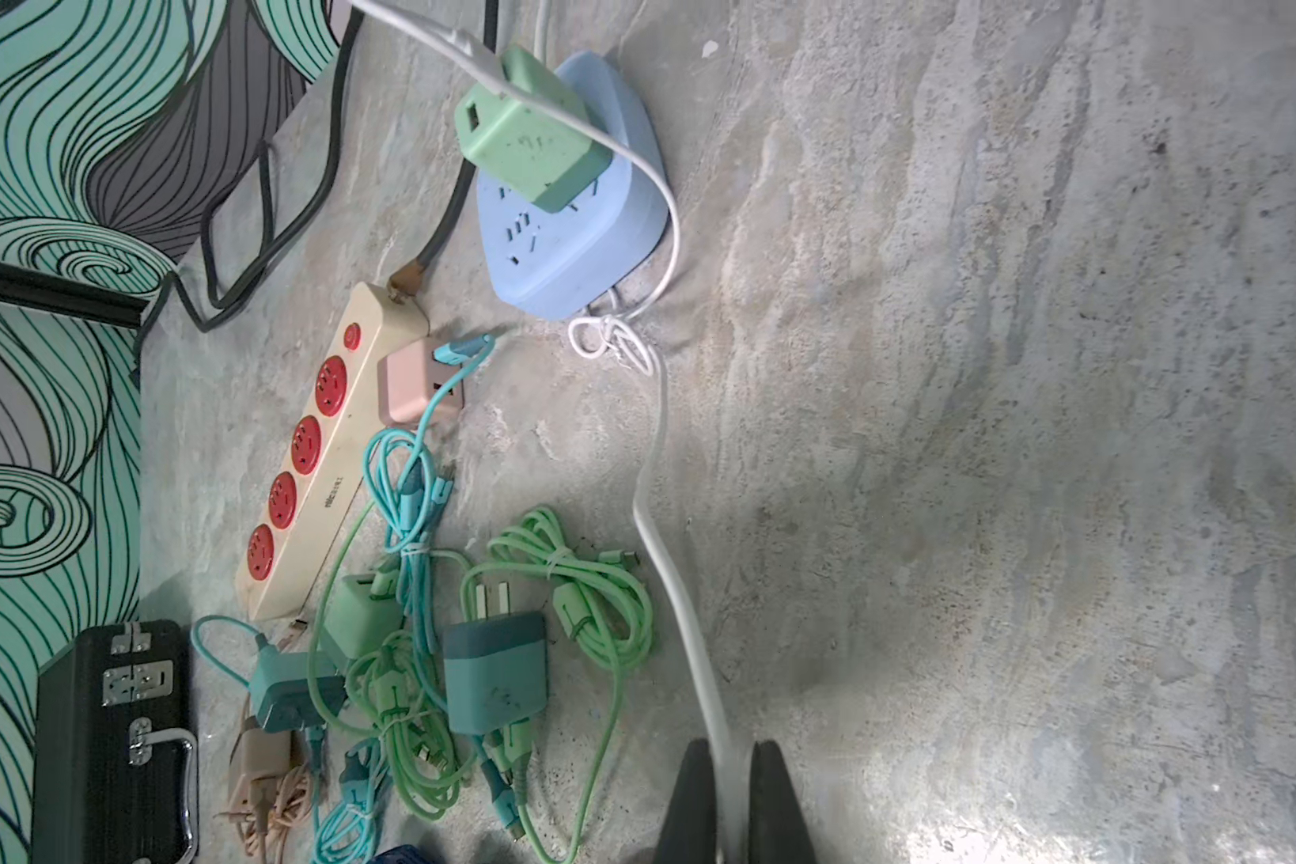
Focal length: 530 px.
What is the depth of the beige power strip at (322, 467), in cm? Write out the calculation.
Physical span ~ 24.2 cm
Opposite edges: (259, 619), (393, 301)
Apparent span = sqrt((393 - 259)**2 + (619 - 301)**2) = 345 px
Depth = focal length * physical span / apparent span = 530 * 24.2 / 345 = 37.2 cm
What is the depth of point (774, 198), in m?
0.233
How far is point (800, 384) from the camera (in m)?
0.219
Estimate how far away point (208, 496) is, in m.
0.508
